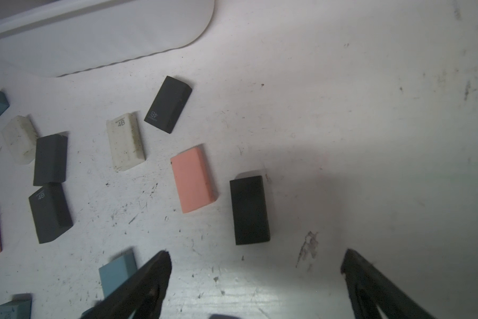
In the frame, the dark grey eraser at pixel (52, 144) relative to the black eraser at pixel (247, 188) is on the left.
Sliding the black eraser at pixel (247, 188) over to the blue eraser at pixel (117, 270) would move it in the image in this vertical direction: down.
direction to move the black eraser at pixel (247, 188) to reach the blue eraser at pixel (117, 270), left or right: left
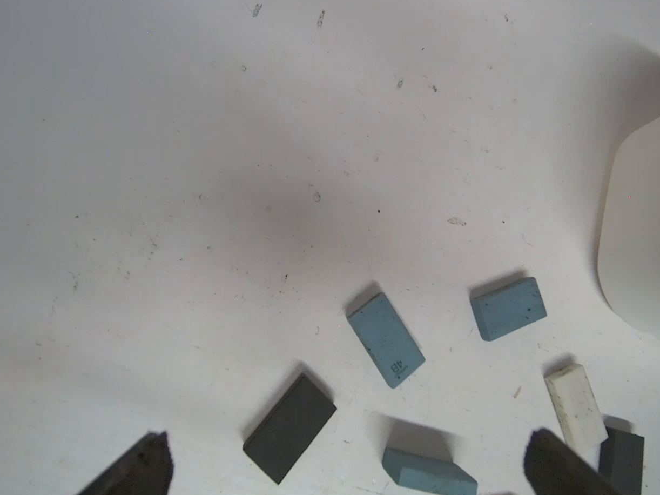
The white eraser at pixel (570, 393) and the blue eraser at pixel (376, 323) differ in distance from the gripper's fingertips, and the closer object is the blue eraser.
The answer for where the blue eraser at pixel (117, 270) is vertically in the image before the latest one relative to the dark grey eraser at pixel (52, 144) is down.
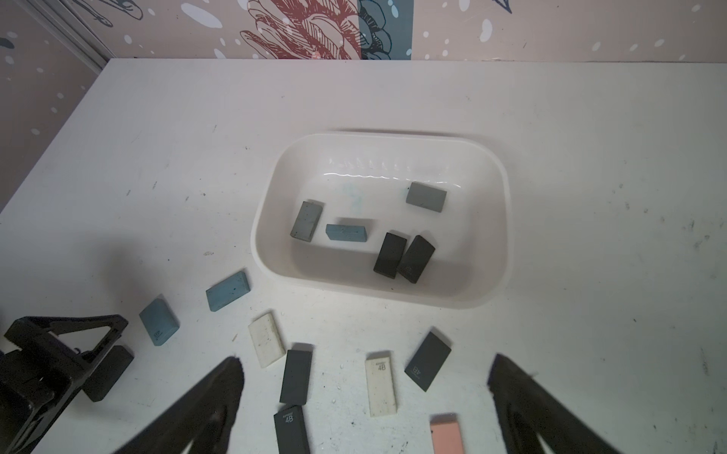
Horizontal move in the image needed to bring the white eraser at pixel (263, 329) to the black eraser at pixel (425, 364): right.
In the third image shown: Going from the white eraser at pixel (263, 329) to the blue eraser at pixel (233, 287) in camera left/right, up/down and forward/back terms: 43 millimeters left, 37 millimeters up and 21 millimeters forward.
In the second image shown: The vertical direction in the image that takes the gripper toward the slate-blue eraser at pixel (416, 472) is down.
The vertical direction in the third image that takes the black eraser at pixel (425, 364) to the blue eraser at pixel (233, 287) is up.
